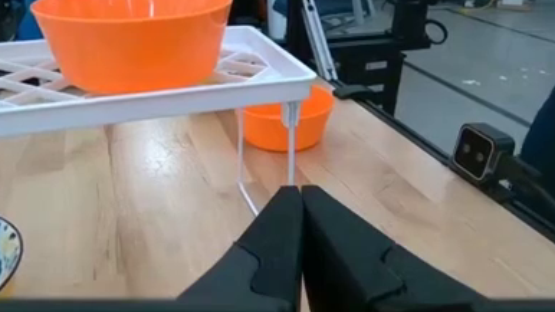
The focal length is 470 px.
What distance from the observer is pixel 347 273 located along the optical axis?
0.071 m

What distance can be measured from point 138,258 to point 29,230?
0.337ft

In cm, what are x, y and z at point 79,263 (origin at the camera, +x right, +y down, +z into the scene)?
(-14.7, 8.0, 34.5)

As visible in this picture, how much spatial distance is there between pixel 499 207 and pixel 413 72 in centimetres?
252.7

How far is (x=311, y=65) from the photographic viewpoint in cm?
77.2

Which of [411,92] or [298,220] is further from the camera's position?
[411,92]

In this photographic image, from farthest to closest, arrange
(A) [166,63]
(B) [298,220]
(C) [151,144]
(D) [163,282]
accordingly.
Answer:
(C) [151,144] → (D) [163,282] → (A) [166,63] → (B) [298,220]

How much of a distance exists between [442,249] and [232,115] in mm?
316

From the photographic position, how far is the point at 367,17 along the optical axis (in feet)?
11.061

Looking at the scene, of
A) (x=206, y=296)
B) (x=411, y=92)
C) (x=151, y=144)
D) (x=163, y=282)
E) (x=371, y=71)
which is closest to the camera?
(x=206, y=296)

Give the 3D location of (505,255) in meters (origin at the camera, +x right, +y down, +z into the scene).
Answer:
(0.176, 0.076, 0.370)

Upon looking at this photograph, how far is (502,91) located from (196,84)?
104.84 inches

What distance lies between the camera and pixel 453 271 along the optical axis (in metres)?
0.352

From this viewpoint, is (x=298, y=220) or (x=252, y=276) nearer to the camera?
(x=252, y=276)

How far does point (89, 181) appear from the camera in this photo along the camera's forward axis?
44.5 cm

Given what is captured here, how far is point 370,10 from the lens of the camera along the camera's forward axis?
3487 millimetres

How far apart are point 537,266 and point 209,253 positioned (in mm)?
248

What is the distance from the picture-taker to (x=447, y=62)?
3011 mm

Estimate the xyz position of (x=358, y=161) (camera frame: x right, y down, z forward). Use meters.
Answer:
(0.085, 0.005, 0.494)

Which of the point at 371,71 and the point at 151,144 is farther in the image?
the point at 371,71

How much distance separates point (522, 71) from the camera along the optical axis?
2908 mm

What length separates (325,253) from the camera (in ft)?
0.271

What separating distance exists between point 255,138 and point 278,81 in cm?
25.8
